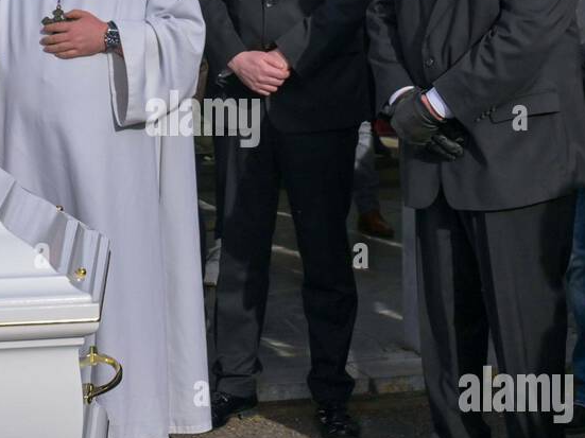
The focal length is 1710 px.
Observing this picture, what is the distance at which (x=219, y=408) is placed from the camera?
6.06 metres

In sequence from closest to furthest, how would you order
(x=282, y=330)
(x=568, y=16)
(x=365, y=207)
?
1. (x=568, y=16)
2. (x=282, y=330)
3. (x=365, y=207)

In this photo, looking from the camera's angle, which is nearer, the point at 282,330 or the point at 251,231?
the point at 251,231

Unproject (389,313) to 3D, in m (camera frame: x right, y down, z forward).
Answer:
(0.42, 0.41, 7.52)

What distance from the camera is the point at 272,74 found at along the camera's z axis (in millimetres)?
5735

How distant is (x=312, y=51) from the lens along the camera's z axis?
5763 mm

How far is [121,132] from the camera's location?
213 inches

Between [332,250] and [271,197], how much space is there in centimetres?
29

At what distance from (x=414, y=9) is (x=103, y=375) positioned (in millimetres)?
1481

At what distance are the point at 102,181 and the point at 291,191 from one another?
0.81 meters

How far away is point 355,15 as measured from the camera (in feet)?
19.0

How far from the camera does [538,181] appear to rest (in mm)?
5024

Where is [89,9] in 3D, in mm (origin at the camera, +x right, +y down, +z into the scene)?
(-638, -662, 5339)

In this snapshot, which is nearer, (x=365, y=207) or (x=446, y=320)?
(x=446, y=320)

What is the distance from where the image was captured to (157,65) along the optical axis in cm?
527

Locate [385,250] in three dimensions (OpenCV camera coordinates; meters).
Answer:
(0.48, 0.16, 8.89)

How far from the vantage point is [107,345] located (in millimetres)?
5397

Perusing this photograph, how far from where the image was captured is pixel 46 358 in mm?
2982

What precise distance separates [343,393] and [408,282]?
31.7 inches

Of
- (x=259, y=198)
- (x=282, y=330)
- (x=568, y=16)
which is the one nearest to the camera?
(x=568, y=16)

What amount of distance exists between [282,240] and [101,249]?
225 inches

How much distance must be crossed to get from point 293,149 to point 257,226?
0.32 metres
